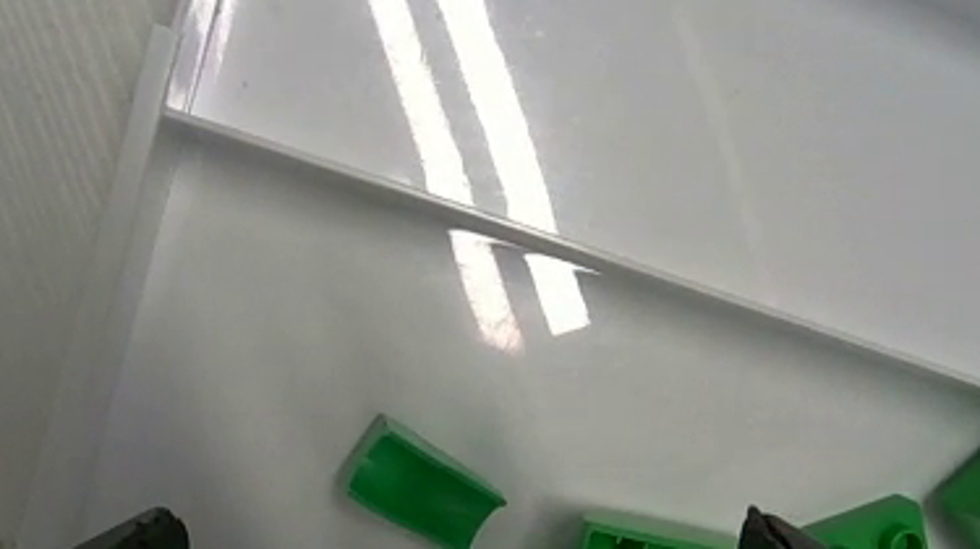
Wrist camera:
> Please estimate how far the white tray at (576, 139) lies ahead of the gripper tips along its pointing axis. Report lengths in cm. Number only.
10
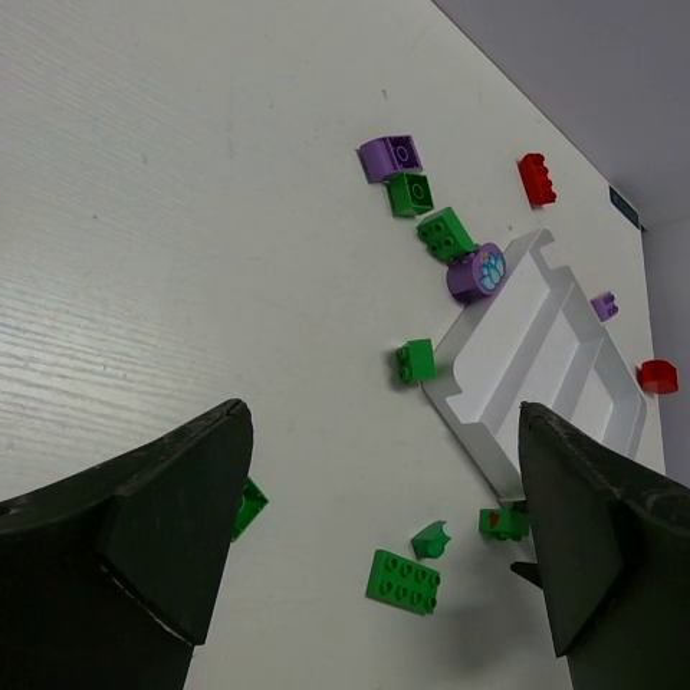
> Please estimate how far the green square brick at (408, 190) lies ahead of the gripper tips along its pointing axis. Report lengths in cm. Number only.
34
